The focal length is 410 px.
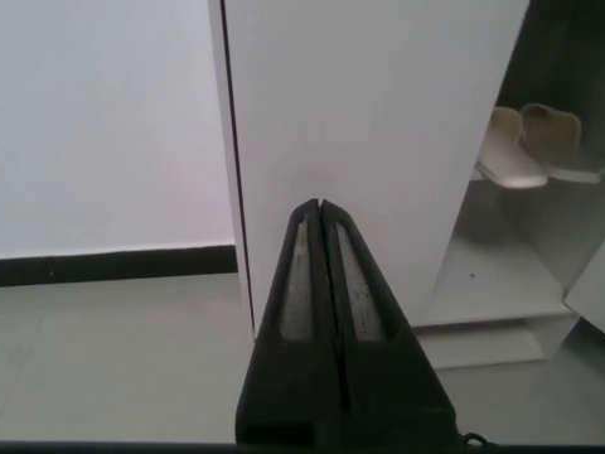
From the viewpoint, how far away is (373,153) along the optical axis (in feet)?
1.482

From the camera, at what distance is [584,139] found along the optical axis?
673 millimetres

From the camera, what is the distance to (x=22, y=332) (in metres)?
0.817

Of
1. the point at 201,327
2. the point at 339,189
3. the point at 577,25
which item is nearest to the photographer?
the point at 339,189

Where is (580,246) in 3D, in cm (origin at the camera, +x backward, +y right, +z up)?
(-69.3, 45.7, -3.2)

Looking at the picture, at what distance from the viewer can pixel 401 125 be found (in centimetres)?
43.5

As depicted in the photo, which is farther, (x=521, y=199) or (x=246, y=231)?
(x=521, y=199)

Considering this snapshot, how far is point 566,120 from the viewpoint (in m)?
0.637

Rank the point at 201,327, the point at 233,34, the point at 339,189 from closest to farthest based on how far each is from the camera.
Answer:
the point at 233,34 < the point at 339,189 < the point at 201,327

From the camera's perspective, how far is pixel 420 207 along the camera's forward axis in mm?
512

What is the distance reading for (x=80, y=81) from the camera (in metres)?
0.655

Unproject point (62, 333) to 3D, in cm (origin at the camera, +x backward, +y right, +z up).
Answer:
(-81.7, -49.1, -21.8)

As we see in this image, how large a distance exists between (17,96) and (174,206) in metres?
0.321

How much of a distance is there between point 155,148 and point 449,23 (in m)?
0.546

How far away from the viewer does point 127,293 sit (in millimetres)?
897

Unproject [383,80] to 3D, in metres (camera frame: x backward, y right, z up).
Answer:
(-0.400, 0.077, 0.141)

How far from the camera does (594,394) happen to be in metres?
0.775

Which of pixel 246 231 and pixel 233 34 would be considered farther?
pixel 246 231

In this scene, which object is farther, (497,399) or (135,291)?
(135,291)

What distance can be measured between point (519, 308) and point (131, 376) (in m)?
0.705

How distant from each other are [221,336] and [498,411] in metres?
0.532

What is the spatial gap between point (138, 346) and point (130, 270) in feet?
0.600

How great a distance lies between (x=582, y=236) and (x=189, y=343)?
72.6cm
